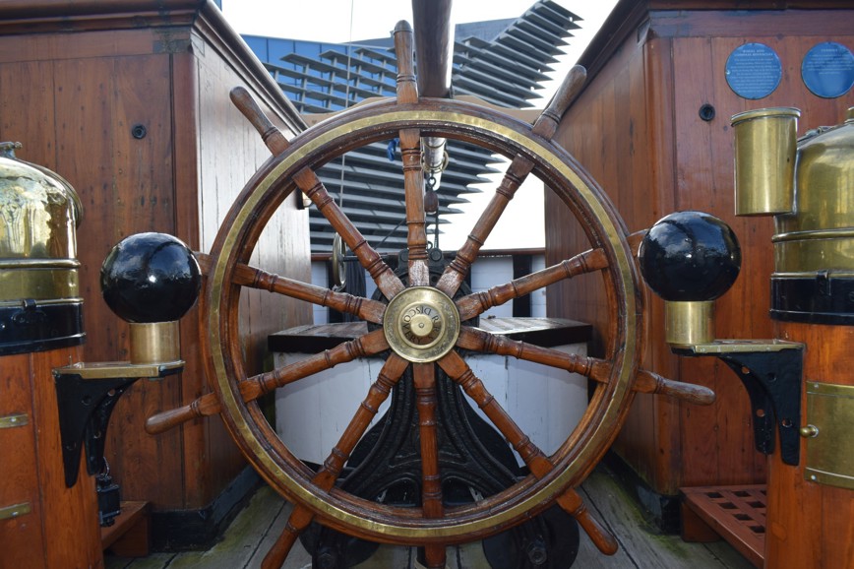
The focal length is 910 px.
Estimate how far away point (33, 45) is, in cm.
257.5
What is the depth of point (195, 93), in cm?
255.9
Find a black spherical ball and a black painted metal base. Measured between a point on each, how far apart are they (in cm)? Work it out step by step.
Black spherical ball: at (150, 279), depth ≈ 181.1 cm
Black painted metal base: at (769, 392), depth ≈ 182.0 cm
Difference in the image plane ≈ 126.3 cm
Depth difference = 182.0 − 181.1 = 0.9 cm
Distance = √(difference in the image plane² + depth difference²) = √(126.3² + 0.9²) = 126.3 cm
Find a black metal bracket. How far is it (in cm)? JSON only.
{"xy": [93, 408], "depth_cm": 186.7}
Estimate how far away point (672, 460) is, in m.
2.588
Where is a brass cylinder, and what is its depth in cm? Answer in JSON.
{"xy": [764, 160], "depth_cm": 177.9}
